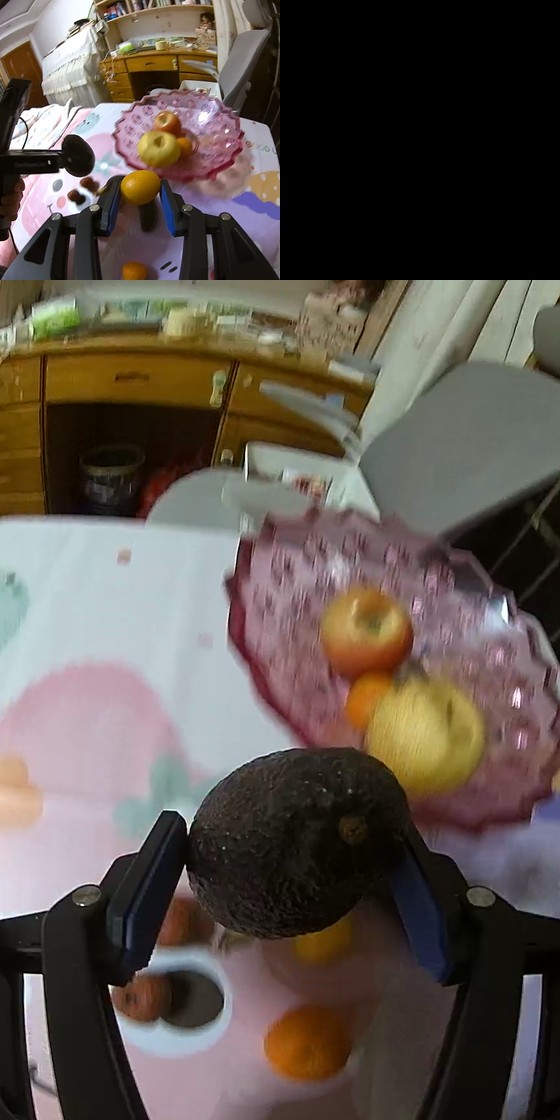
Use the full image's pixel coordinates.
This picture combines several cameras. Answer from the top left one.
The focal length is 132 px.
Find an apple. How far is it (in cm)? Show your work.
Location: (167, 123)
Edges: (154, 118), (181, 126)
Apparent span = sqrt((181 - 154)^2 + (126 - 118)^2) = 28 px
Actual span: about 6.5 cm
Distance = focal length * actual span / apparent span = 132 * 6.5 / 28 = 30.6 cm
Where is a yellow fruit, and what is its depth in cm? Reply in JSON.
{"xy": [158, 148], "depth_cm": 21.1}
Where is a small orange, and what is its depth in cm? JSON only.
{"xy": [140, 186], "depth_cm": 10.3}
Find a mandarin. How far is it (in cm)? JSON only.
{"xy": [184, 146], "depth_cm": 24.6}
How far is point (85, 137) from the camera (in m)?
0.41
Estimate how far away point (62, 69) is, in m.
1.36
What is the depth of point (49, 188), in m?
0.30
